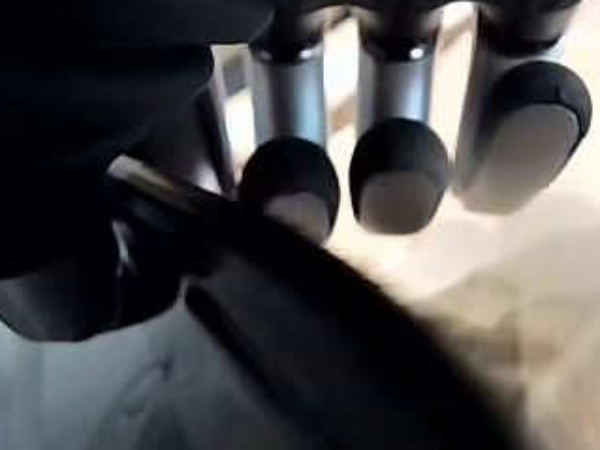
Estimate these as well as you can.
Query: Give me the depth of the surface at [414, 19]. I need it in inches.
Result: It's roughly 4 inches from the lens.
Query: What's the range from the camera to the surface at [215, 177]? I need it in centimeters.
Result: Approximately 13 centimeters.
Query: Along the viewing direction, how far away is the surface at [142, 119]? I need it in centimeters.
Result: Roughly 7 centimeters from the viewpoint.
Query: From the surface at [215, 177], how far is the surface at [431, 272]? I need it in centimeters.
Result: It's about 5 centimeters.
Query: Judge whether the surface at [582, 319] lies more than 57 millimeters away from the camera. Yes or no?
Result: yes
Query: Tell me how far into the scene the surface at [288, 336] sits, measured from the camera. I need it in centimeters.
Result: Looks like 8 centimeters.
